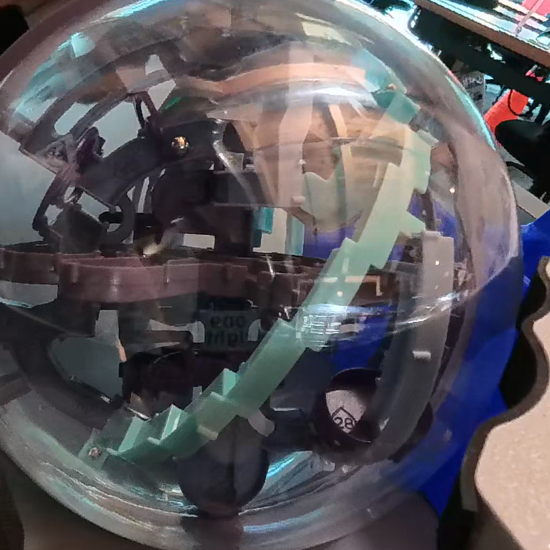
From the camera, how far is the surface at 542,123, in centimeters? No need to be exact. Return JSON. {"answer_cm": 232}
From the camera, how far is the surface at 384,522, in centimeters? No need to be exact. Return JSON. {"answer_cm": 21}
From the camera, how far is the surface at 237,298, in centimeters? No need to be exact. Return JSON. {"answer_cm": 11}
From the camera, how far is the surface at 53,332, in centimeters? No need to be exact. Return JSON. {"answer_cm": 11}
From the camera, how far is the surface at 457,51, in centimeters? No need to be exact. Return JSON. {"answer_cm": 213}
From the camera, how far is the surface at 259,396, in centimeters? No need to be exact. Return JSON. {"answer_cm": 11}
